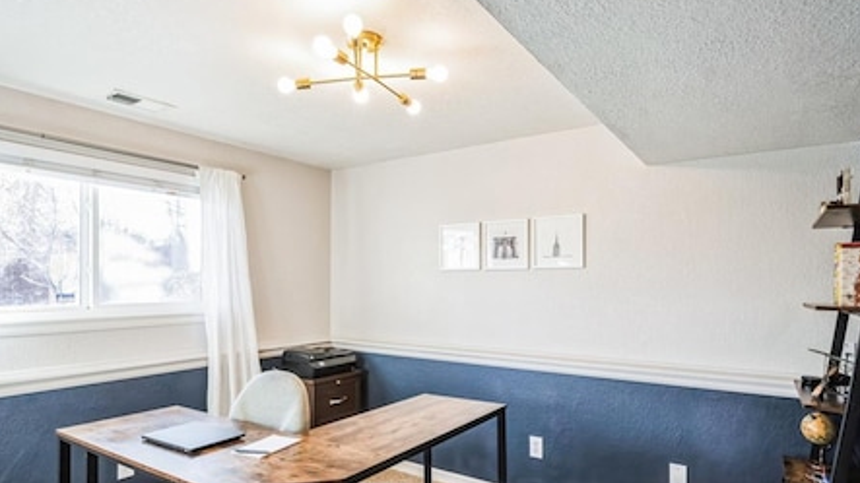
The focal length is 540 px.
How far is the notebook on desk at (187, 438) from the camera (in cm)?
203.9
